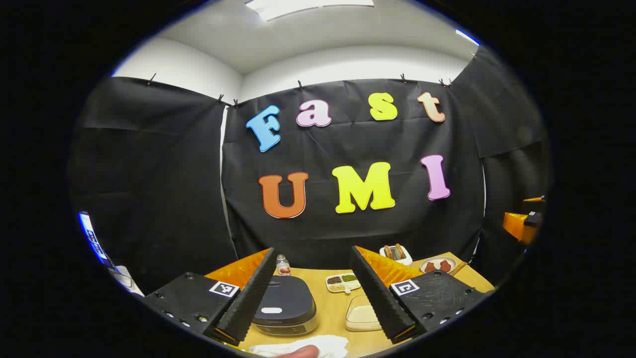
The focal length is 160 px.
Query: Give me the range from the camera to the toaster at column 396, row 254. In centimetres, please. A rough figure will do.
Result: 52
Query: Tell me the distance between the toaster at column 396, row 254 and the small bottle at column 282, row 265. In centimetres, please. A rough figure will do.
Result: 48
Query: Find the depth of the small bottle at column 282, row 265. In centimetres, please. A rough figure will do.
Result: 57
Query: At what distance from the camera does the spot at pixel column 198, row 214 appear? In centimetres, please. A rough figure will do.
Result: 76
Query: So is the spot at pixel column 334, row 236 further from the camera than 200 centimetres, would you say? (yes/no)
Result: no
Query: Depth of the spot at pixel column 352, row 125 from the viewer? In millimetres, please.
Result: 887
